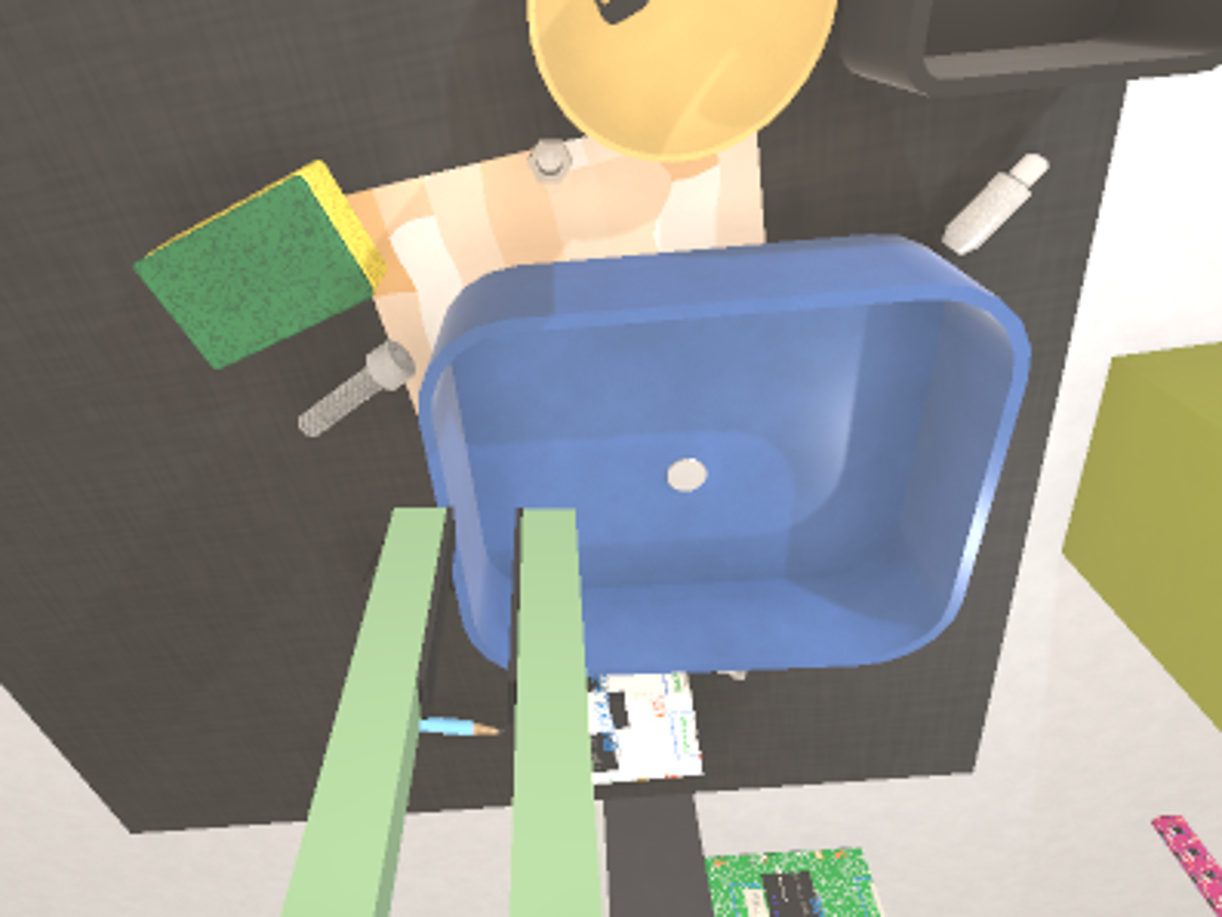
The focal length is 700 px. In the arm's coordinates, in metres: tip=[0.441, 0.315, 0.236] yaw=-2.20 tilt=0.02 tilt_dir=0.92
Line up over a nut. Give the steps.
Nut: at (543, 173)
Where the gripper would land: (526, 208)
Offset right in the image ~ 0.008 m
Offset up in the image ~ 0.019 m
Image right, in the arm's axes = (cos(yaw), sin(yaw)) = (cos(-2.20), sin(-2.20)) = (-0.589, -0.808)
Image up, in the arm's axes = (-sin(yaw), cos(yaw)) = (0.808, -0.589)
Move = offset right * image right + offset up * image up = 0.008 * (-0.589, -0.808) + 0.019 * (0.808, -0.589) = (0.011, -0.018) m
Goal = tip + move = (0.441, 0.315) + (0.011, -0.018) = (0.452, 0.297) m
Distance to move = sqrt(0.011**2 + (-0.018)**2) = 0.021 m
Lined up already (within 0.02 m)? 0.021 >= 0.02, so no
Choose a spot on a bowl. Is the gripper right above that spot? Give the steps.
Bowl: at (706, 4)
Where the gripper would land: (526, 208)
Offset right in the image ~ 0.079 m
Offset up in the image ~ 0.092 m
Image right, in the arm's axes = (cos(yaw), sin(yaw)) = (cos(-2.20), sin(-2.20)) = (-0.589, -0.808)
Image up, in the arm's axes = (-sin(yaw), cos(yaw)) = (0.808, -0.589)
Move = offset right * image right + offset up * image up = 0.079 * (-0.589, -0.808) + 0.092 * (0.808, -0.589) = (0.028, -0.118) m
Goal = tip + move = (0.441, 0.315) + (0.028, -0.118) = (0.469, 0.197) m
Distance to move = sqrt(0.028**2 + (-0.118)**2) = 0.121 m
Lined up (within 0.02 m)? 0.121 >= 0.02, so no
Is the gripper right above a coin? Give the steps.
Coin: at (687, 475)
Where the gripper would land: (526, 208)
Offset right in the image ~ 0.103 m
Offset up in the image ~ -0.165 m
Image right, in the arm's axes = (cos(yaw), sin(yaw)) = (cos(-2.20), sin(-2.20)) = (-0.589, -0.808)
Image up, in the arm's axes = (-sin(yaw), cos(yaw)) = (0.808, -0.589)
Move = offset right * image right + offset up * image up = 0.103 * (-0.589, -0.808) + (-0.165) * (0.808, -0.589) = (-0.194, 0.014) m
Goal = tip + move = (0.441, 0.315) + (-0.194, 0.014) = (0.247, 0.329) m
Distance to move = sqrt((-0.194)**2 + 0.014**2) = 0.195 m
Lined up (within 0.02 m)? 0.195 >= 0.02, so no
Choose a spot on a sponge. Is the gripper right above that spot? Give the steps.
Sponge: at (266, 266)
Where the gripper would land: (526, 208)
Offset right in the image ~ -0.125 m
Offset up in the image ~ -0.020 m
Image right, in the arm's axes = (cos(yaw), sin(yaw)) = (cos(-2.20), sin(-2.20)) = (-0.589, -0.808)
Image up, in the arm's axes = (-sin(yaw), cos(yaw)) = (0.808, -0.589)
Move = offset right * image right + offset up * image up = -0.125 * (-0.589, -0.808) + (-0.020) * (0.808, -0.589) = (0.057, 0.113) m
Goal = tip + move = (0.441, 0.315) + (0.057, 0.113) = (0.498, 0.428) m
Distance to move = sqrt(0.057**2 + 0.113**2) = 0.127 m
Lined up (within 0.02 m)? 0.127 >= 0.02, so no
